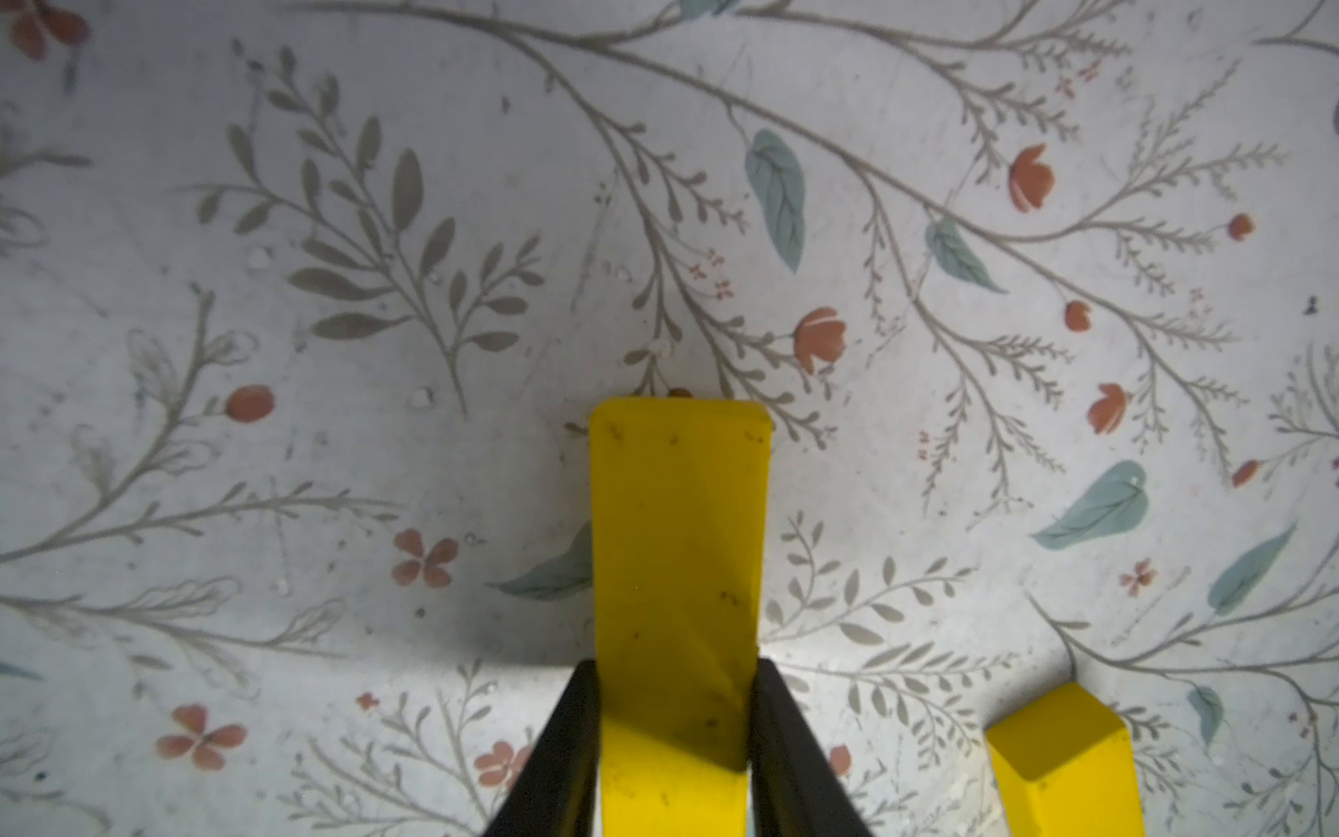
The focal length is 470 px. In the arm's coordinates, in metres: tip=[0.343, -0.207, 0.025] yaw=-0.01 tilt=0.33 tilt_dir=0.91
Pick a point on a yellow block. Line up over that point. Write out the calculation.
Yellow block: pixel (676, 451)
Where the gripper would land: (669, 684)
Gap right in the image ≈ 0.000 m
Gap up in the image ≈ 0.049 m
Image right, in the arm's axes = (cos(yaw), sin(yaw)) = (cos(-0.01), sin(-0.01)) = (1.000, -0.010)
Image up, in the arm's axes = (-sin(yaw), cos(yaw)) = (0.010, 1.000)
Move = gap right × image right + gap up × image up = 0.000 × (1.000, -0.010) + 0.049 × (0.010, 1.000) = (0.000, 0.049) m
New position = tip + move = (0.343, -0.207) + (0.000, 0.049) = (0.343, -0.158) m
Distance to move = √(0.000² + 0.049²) = 0.049 m
Lined up before the move (within 0.02 m)? 0.049 ≥ 0.02, so no
